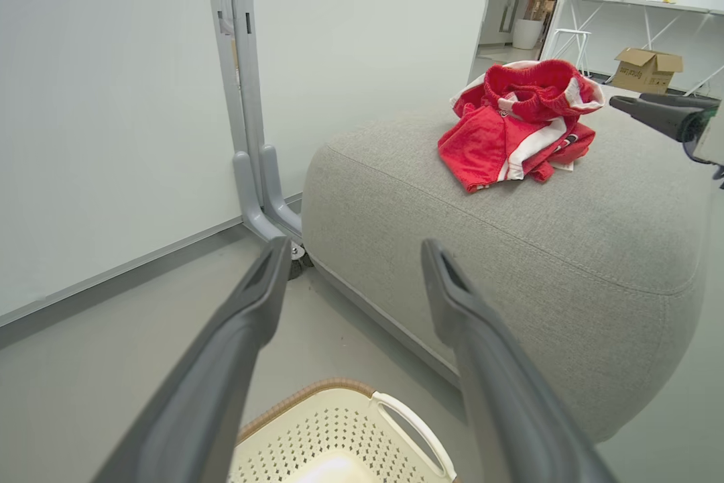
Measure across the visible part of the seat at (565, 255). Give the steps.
Actual size ~ 51.0 cm
Edge pixels: (330, 141), (697, 320)
Size in the image = sqrt((697 - 330)**2 + (320 - 141)**2) = 408 px
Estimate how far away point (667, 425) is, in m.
0.512
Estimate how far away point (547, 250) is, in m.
0.345
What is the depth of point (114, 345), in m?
0.585
